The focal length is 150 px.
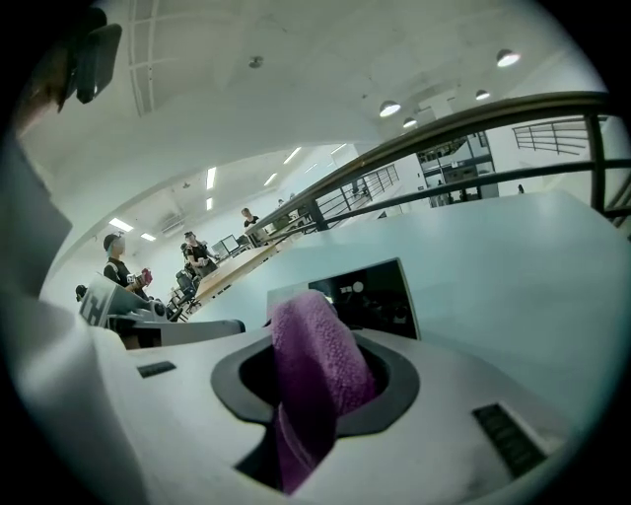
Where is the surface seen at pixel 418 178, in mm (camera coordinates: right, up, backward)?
(4613, 3248, -5603)

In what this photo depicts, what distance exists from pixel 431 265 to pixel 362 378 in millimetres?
241

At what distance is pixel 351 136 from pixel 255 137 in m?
3.117

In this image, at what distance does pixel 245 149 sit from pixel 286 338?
2850mm

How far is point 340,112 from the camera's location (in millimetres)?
3017

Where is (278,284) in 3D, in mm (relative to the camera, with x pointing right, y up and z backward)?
(-121, -111, -459)

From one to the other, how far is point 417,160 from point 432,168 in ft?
2.600

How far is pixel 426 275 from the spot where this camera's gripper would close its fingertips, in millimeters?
208

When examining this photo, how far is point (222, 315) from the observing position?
1.424ft

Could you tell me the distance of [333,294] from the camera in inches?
5.33

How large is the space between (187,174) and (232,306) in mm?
2274

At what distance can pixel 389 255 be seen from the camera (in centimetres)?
30.9

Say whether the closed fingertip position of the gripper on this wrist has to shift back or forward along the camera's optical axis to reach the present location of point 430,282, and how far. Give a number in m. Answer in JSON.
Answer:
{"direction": "forward", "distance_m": 0.083}

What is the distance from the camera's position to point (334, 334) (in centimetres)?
6.9

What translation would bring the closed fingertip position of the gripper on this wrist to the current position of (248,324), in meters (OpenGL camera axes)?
(-0.158, -0.129, -0.218)

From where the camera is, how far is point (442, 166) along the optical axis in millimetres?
4914

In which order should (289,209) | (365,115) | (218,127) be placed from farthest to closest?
(365,115), (218,127), (289,209)

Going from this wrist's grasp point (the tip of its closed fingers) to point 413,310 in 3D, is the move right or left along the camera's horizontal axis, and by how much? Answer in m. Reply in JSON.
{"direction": "right", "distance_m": 0.080}

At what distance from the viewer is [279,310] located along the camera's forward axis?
8.2 cm

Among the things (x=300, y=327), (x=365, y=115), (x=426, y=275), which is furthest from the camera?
(x=365, y=115)

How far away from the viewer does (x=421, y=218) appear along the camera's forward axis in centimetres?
39.1

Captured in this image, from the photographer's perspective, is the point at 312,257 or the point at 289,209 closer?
the point at 312,257

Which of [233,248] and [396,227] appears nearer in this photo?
[396,227]

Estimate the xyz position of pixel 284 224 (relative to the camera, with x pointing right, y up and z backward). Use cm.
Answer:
(-62.3, 49.0, -282.4)

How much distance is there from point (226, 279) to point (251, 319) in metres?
0.926

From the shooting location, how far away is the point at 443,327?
125 millimetres

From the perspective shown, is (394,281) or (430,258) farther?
(430,258)
